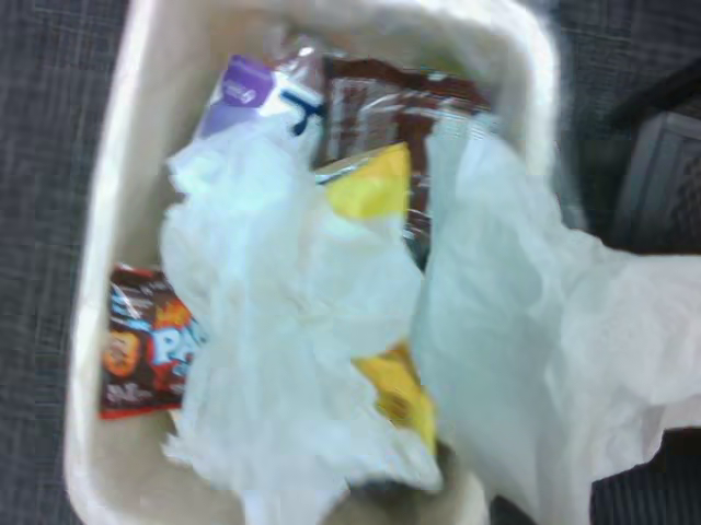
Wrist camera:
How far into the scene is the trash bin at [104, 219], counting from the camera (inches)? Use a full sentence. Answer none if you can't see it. From the lens, the trash bin at [104, 219] is about 12.9 inches away.
